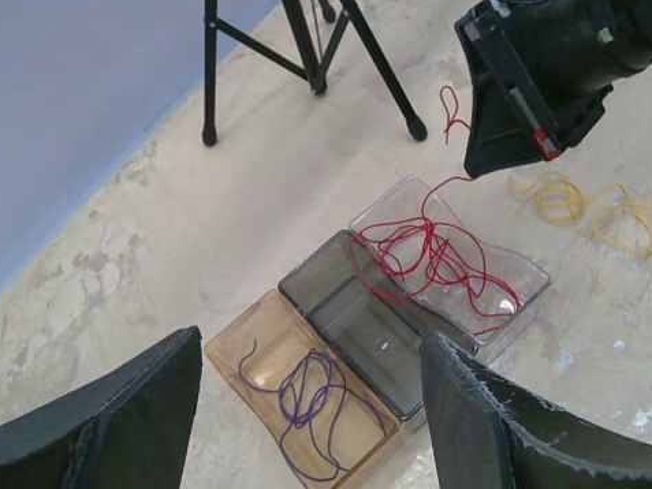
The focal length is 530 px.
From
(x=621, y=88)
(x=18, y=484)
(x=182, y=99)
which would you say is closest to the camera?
(x=18, y=484)

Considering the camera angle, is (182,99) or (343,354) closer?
(343,354)

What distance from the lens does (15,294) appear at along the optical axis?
0.617 m

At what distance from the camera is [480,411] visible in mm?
88

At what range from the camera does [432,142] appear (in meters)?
0.587

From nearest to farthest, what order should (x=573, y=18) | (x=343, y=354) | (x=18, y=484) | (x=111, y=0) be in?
(x=18, y=484) < (x=573, y=18) < (x=343, y=354) < (x=111, y=0)

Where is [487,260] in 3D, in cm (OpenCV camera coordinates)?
(15.2, 1.5, 49.8)

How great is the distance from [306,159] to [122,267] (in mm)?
241

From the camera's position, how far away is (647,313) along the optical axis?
0.437 meters

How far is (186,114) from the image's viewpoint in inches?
28.03

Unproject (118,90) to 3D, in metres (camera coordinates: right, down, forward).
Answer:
(-0.264, -0.196, 0.683)

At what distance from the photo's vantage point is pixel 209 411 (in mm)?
485

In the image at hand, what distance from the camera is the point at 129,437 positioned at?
0.095 metres

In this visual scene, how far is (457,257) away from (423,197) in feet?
0.263

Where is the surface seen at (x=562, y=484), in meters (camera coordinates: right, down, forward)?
(0.026, 0.027, 0.058)

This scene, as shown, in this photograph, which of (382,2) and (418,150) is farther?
(382,2)

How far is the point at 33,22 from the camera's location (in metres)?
0.580

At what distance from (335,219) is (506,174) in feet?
0.597

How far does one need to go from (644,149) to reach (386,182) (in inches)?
10.17

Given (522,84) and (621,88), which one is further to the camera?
(621,88)

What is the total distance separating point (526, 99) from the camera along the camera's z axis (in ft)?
0.983

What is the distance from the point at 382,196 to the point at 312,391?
0.217 metres
